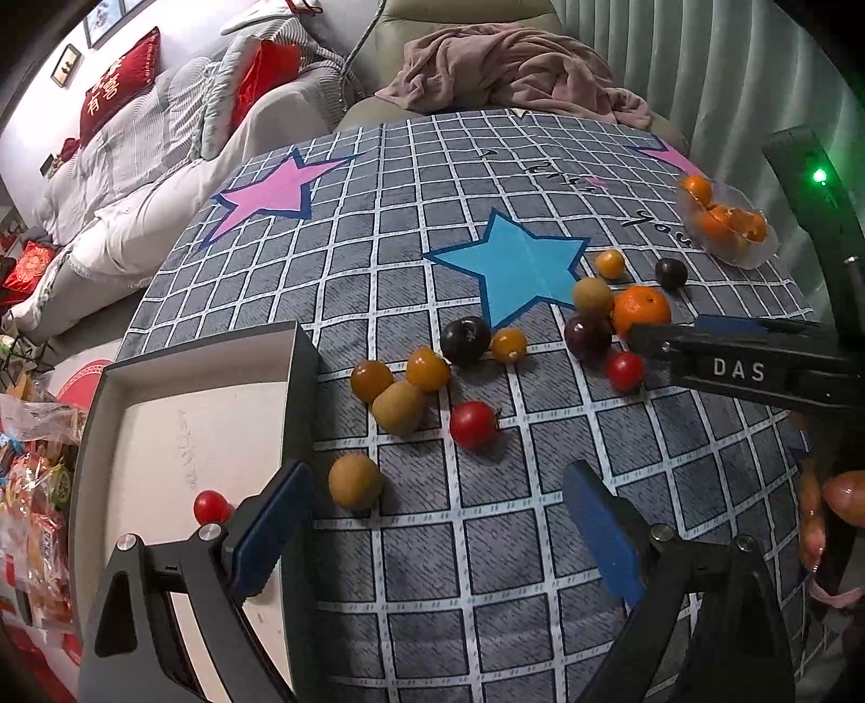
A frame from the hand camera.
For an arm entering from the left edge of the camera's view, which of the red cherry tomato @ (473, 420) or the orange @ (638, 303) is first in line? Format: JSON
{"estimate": "the red cherry tomato"}
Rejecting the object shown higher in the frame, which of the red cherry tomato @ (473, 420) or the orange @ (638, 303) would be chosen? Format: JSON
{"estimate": "the red cherry tomato"}
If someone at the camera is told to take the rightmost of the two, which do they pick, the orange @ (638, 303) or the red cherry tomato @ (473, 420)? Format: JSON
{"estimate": "the orange"}
